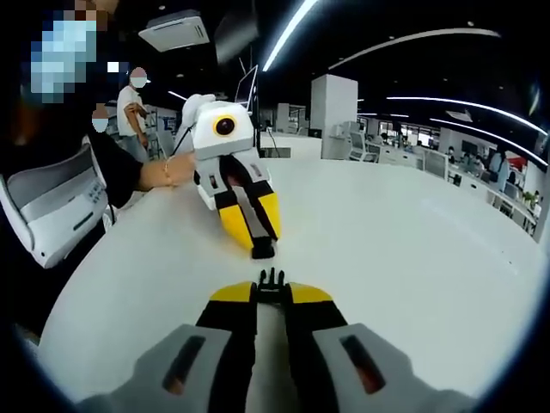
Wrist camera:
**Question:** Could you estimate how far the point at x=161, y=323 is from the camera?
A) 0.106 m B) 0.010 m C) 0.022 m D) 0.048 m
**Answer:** A) 0.106 m

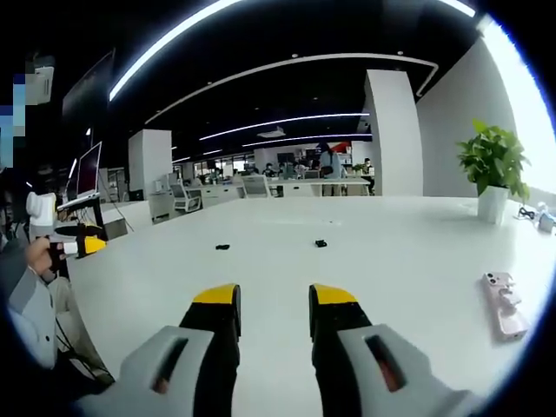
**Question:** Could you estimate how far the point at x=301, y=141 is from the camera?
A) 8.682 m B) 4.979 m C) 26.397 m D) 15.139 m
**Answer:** B) 4.979 m

